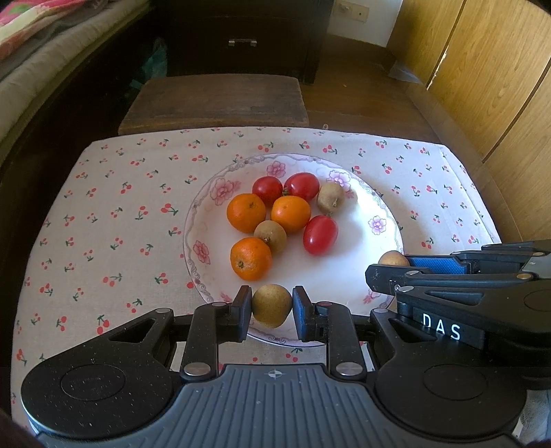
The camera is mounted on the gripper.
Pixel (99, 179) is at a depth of 25.6 cm.
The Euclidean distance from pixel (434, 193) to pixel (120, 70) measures 65.9 cm.
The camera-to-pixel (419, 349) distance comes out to 6.2 cm.
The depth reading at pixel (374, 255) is 22.1 cm.
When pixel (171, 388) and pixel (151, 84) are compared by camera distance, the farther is pixel (151, 84).
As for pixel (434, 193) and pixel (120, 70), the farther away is pixel (120, 70).
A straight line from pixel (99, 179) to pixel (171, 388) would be 29.4 cm long.
